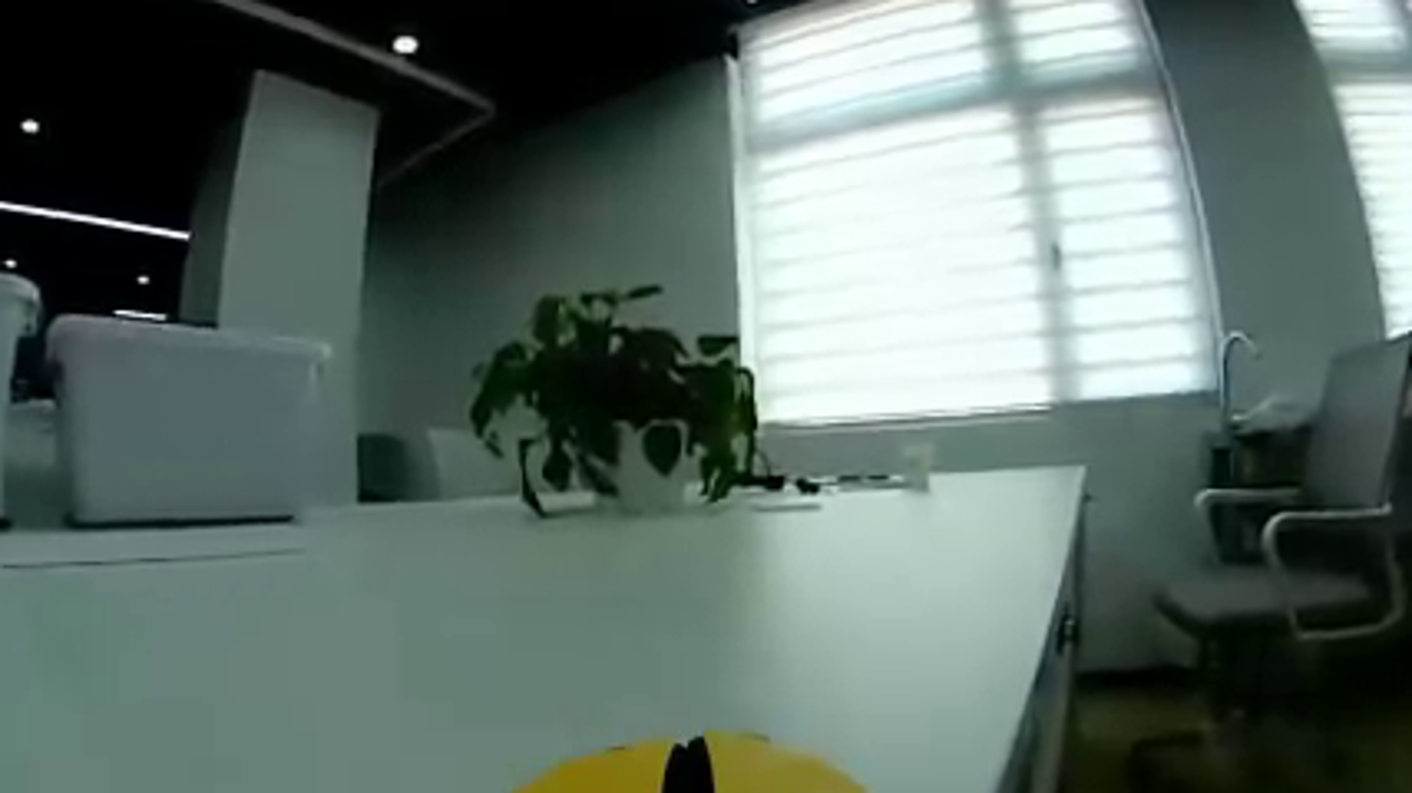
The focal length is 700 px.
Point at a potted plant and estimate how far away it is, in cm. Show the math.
Location: (623, 404)
Edge pixels: (470, 416), (753, 387)
Size in the image = √((753 − 470)² + (416 − 387)²) = 284 px
Physical size ≈ 41.0 cm
Distance = focal length × physical size ÷ size in the image = 700 × 41.0 ÷ 284 = 101.1 cm
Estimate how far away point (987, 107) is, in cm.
239.6
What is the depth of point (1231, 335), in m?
1.799
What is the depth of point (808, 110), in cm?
283.7
